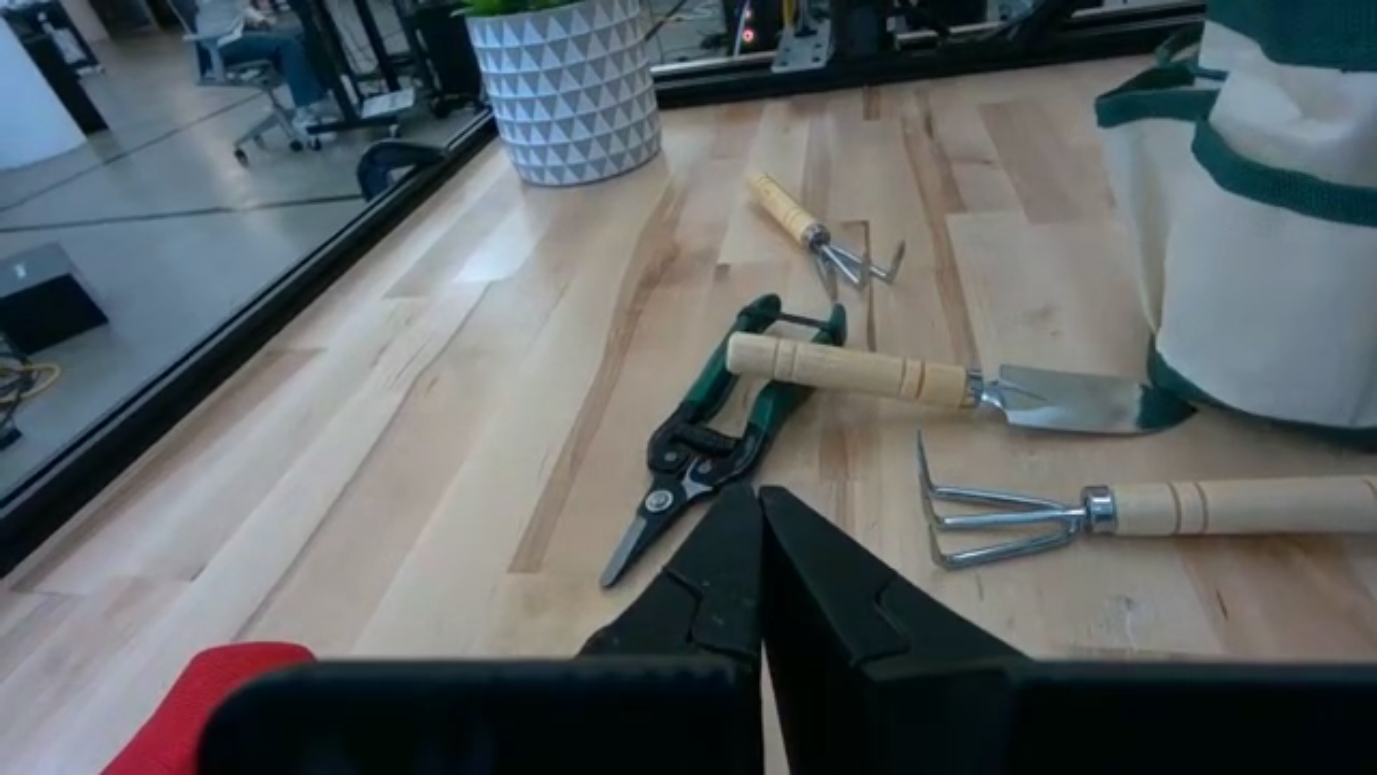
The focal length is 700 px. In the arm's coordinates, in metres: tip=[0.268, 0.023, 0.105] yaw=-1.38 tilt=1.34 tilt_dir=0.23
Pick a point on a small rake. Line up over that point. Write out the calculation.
Small rake: pixel (818, 233)
Going straight down, the gripper lands: below the picture
Error right in the picture ~ 0.049 m
Error up in the picture ~ 0.302 m
Picture right, in the arm's axes = (cos(yaw), sin(yaw)) = (cos(-1.38), sin(-1.38)) = (0.190, -0.982)
Picture up, in the arm's axes = (-sin(yaw), cos(yaw)) = (0.982, 0.190)
Move = error right * picture right + error up * picture up = 0.049 * (0.190, -0.982) + 0.302 * (0.982, 0.190) = (0.306, 0.009) m
Target = tip + move = (0.268, 0.023) + (0.306, 0.009) = (0.574, 0.032) m
Length of the move = sqrt(0.306**2 + 0.009**2) = 0.306 m
Lined up before the move (within 0.02 m)? 0.306 >= 0.02, so no
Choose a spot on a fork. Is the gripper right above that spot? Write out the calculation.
Fork: pixel (1098, 513)
Going straight down, the gripper lands: below the picture
Error right in the picture ~ 0.105 m
Error up in the picture ~ 0.081 m
Picture right, in the arm's axes = (cos(yaw), sin(yaw)) = (cos(-1.38), sin(-1.38)) = (0.190, -0.982)
Picture up, in the arm's axes = (-sin(yaw), cos(yaw)) = (0.982, 0.190)
Move = error right * picture right + error up * picture up = 0.105 * (0.190, -0.982) + 0.081 * (0.982, 0.190) = (0.099, -0.088) m
Target = tip + move = (0.268, 0.023) + (0.099, -0.088) = (0.367, -0.065) m
Length of the move = sqrt(0.099**2 + (-0.088)**2) = 0.132 m
Lined up (within 0.02 m)? 0.132 >= 0.02, so no
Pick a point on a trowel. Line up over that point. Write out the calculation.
Trowel: pixel (926, 384)
Going straight down, the gripper lands: below the picture
Error right in the picture ~ 0.068 m
Error up in the picture ~ 0.146 m
Picture right, in the arm's axes = (cos(yaw), sin(yaw)) = (cos(-1.38), sin(-1.38)) = (0.190, -0.982)
Picture up, in the arm's axes = (-sin(yaw), cos(yaw)) = (0.982, 0.190)
Move = error right * picture right + error up * picture up = 0.068 * (0.190, -0.982) + 0.146 * (0.982, 0.190) = (0.156, -0.039) m
Target = tip + move = (0.268, 0.023) + (0.156, -0.039) = (0.424, -0.016) m
Length of the move = sqrt(0.156**2 + (-0.039)**2) = 0.161 m
Lined up before the move (within 0.02 m)? 0.161 >= 0.02, so no
